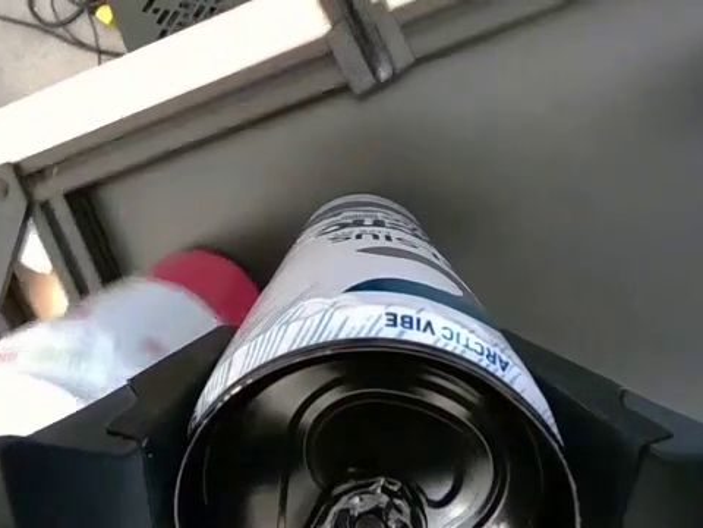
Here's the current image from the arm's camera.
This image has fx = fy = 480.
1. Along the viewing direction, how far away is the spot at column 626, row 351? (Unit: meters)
Estimated at 0.223 m.
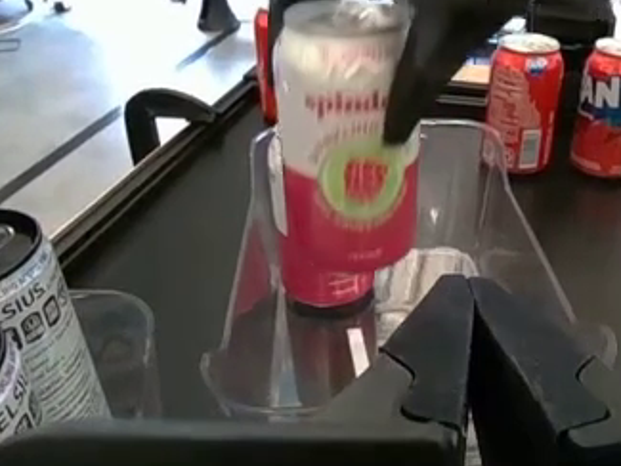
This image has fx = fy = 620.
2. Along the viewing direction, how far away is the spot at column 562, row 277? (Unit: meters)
Estimated at 0.449 m.
